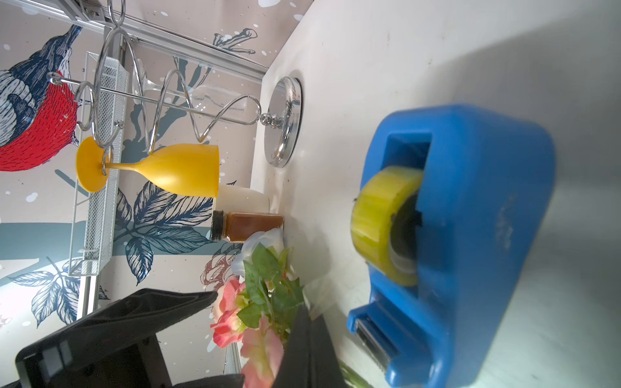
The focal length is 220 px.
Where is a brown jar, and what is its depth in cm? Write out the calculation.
Pixel: (234, 227)
Edge pixels: (212, 225), (271, 229)
Apparent span = sqrt((271 - 212)^2 + (229 - 225)^2) = 59 px
Real span ≈ 8.7 cm
Distance from the camera = focal length * real span / apparent span = 220 * 8.7 / 59 = 32.4 cm
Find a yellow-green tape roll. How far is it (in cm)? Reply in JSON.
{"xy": [389, 193], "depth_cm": 8.4}
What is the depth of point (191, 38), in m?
0.569
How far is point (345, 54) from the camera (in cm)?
23.3
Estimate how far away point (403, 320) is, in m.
0.106
